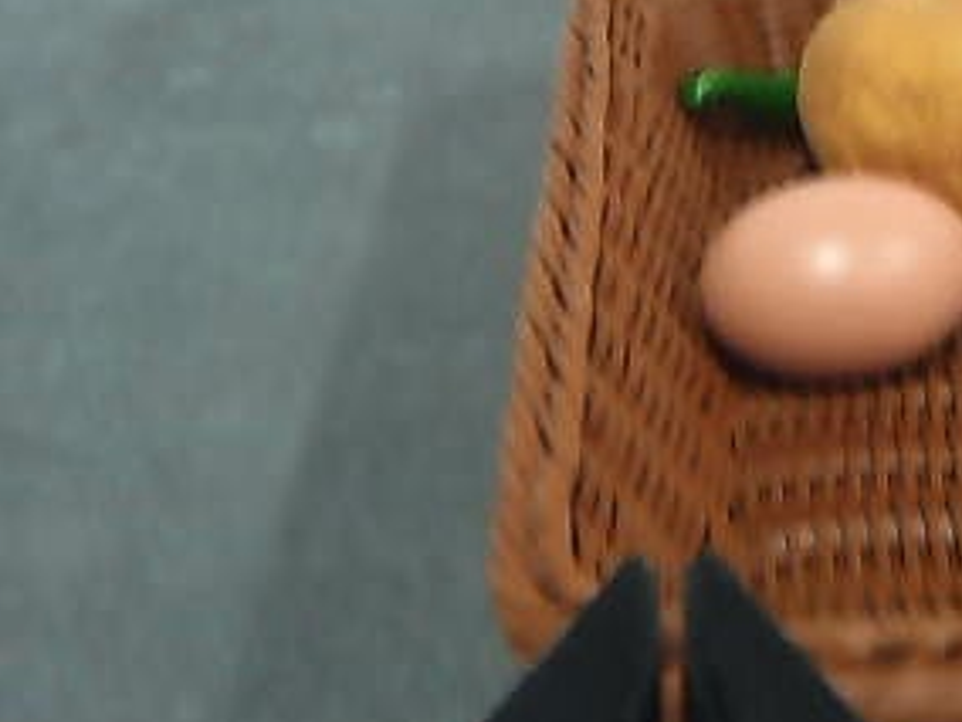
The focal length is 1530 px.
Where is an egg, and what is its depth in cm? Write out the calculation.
Location: (838, 272)
Edge pixels: (840, 174), (840, 374)
Apparent span = 374 - 174 = 200 px
Real span ~ 4.2 cm
Depth = focal length * real span / apparent span = 1530 * 4.2 / 200 = 32.1 cm
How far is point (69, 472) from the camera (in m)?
0.347
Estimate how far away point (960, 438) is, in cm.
31.2
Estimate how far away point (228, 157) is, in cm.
47.3
